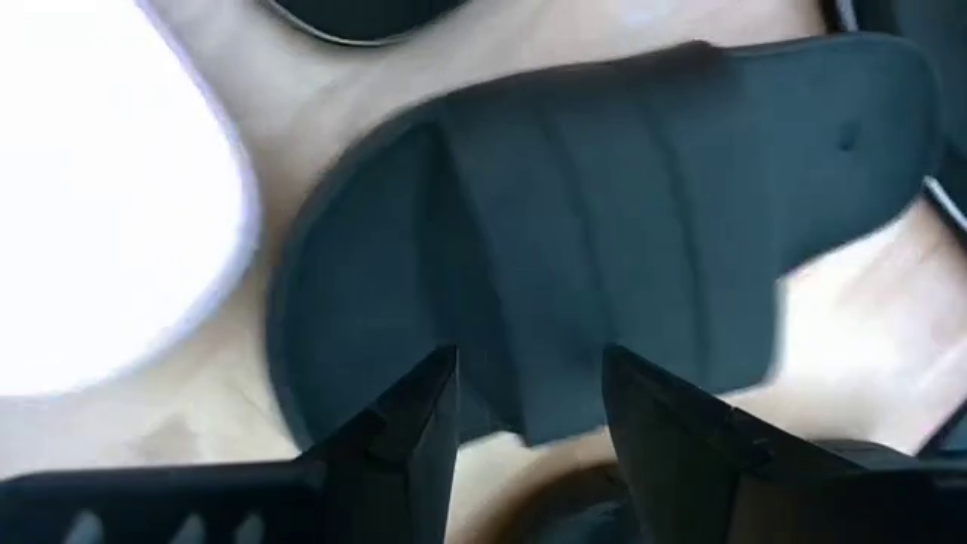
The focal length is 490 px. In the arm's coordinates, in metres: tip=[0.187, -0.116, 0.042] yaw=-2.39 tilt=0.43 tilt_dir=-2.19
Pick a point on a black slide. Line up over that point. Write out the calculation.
Black slide: pixel (605, 227)
Where the gripper would land: (532, 362)
Offset right in the picture ~ 0.015 m
Offset up in the picture ~ 0.030 m
Picture right, in the arm's axes = (cos(yaw), sin(yaw)) = (cos(-2.39), sin(-2.39)) = (-0.731, -0.683)
Picture up, in the arm's axes = (-sin(yaw), cos(yaw)) = (0.683, -0.731)
Move = offset right * picture right + offset up * picture up = 0.015 * (-0.731, -0.683) + 0.030 * (0.683, -0.731) = (0.010, -0.032) m
Goal = tip + move = (0.187, -0.116) + (0.010, -0.032) = (0.197, -0.148) m
Distance to move = sqrt(0.010**2 + (-0.032)**2) = 0.034 m
Lined up before moving (within 0.02 m)? 0.034 >= 0.02, so no
